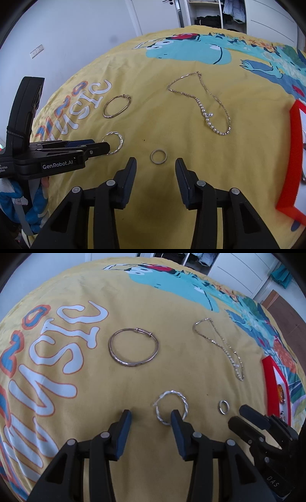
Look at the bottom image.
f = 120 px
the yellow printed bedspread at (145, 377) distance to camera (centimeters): 13
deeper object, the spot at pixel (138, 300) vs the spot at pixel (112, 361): spot at pixel (138, 300)
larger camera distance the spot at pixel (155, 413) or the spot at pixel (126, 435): spot at pixel (155, 413)
